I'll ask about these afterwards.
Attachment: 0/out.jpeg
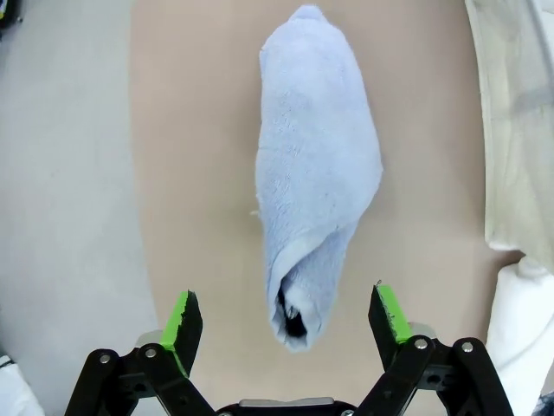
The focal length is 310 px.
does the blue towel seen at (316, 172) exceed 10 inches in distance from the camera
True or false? False
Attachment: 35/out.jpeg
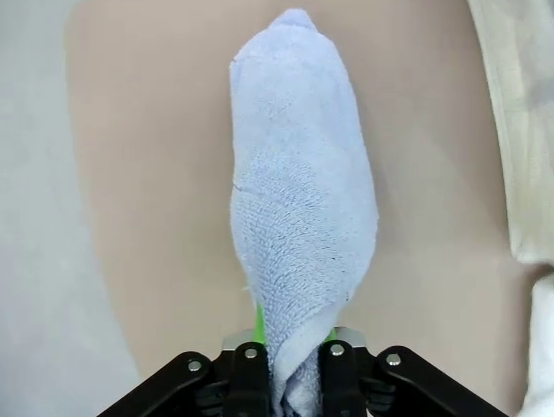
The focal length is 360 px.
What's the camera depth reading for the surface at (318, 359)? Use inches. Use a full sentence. The distance between the lens and the surface at (318, 359) is 4.3 inches.
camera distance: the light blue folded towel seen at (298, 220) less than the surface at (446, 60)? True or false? True
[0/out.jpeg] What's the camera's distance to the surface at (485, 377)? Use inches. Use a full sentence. The camera's distance to the surface at (485, 377) comes out to 2.8 inches.
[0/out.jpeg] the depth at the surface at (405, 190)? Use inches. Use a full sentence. The surface at (405, 190) appears at a camera distance of 11.4 inches.
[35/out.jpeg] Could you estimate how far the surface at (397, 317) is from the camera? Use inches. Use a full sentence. The surface at (397, 317) appears at a camera distance of 11.9 inches.
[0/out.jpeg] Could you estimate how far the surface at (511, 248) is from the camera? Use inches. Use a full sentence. The surface at (511, 248) lies at roughly 10.6 inches from the camera.
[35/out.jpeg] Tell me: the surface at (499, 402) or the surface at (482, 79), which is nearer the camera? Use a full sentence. Between the surface at (499, 402) and the surface at (482, 79), the one closer to the camera is the surface at (482, 79).
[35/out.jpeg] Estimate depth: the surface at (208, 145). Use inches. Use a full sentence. The camera sees the surface at (208, 145) at a depth of 11.8 inches.
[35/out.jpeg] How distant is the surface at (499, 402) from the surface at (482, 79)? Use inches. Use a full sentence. Between the surface at (482, 79) and the surface at (499, 402), the distance is 13.1 inches.
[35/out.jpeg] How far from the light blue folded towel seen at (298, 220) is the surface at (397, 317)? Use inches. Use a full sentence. The straight-line distance between the surface at (397, 317) and the light blue folded towel seen at (298, 220) is 8.4 inches.
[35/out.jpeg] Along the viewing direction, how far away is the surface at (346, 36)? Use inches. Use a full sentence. The surface at (346, 36) is at a depth of 10.6 inches.
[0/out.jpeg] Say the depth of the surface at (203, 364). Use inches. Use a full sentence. From where the picture was taken, the surface at (203, 364) is about 14.9 inches away.
